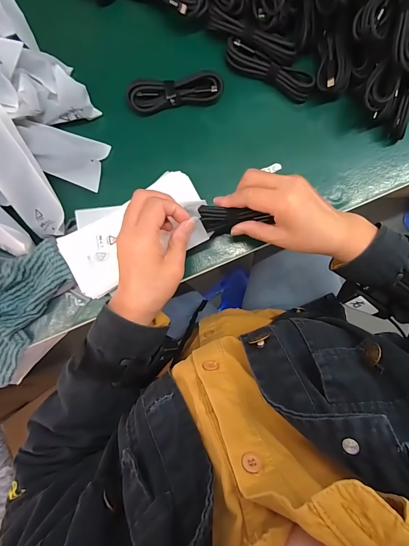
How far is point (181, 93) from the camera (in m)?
0.348
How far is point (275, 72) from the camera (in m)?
0.348
